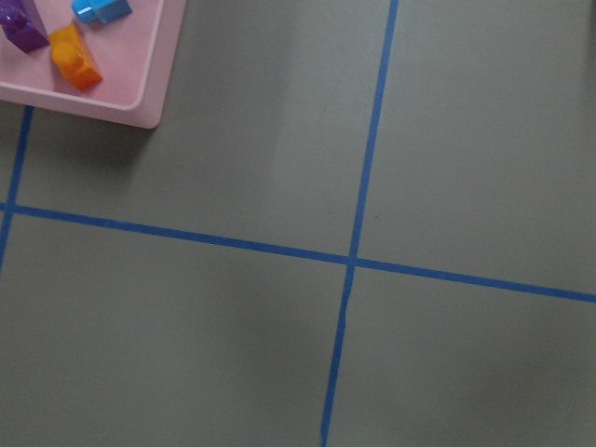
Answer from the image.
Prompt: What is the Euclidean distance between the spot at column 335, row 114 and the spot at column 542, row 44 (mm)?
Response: 279 millimeters.

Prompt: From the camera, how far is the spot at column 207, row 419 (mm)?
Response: 481 millimeters.

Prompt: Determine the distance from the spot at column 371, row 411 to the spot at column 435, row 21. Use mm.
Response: 473 millimeters.

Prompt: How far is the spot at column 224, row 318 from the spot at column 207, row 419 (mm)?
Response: 113 millimeters.

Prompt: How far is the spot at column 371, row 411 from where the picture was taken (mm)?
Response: 494 millimeters.

